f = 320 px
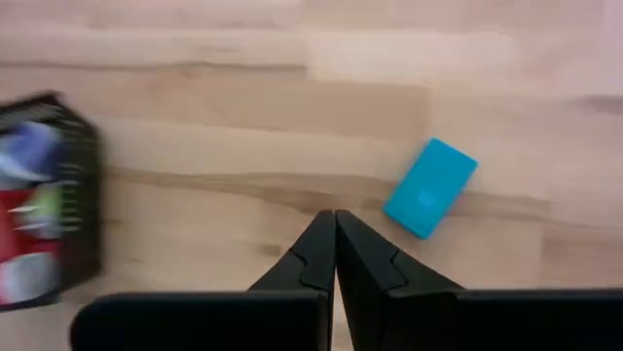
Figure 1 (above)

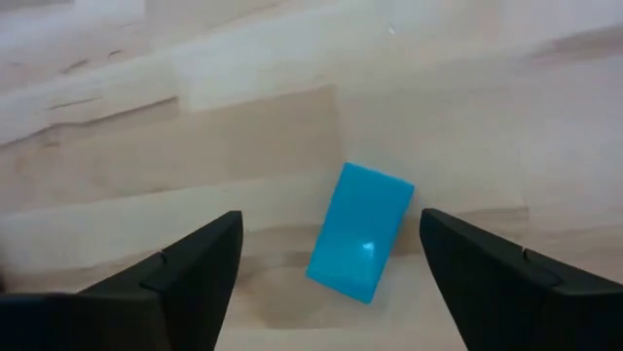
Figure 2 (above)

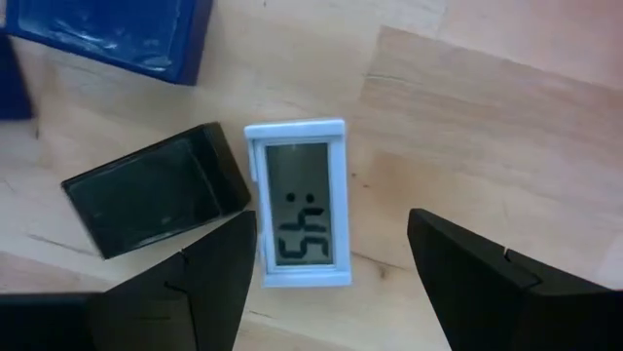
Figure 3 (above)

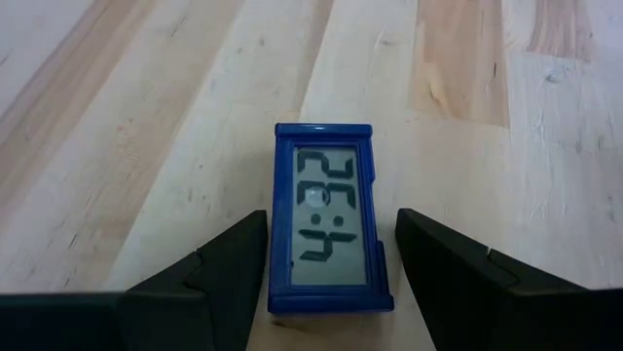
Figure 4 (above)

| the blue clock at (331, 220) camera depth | 98 mm |
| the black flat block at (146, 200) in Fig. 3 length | 63 mm |
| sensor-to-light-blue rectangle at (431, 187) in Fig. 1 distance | 216 mm |
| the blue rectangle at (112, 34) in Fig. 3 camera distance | 104 mm |
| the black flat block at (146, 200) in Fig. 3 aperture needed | 34 mm |
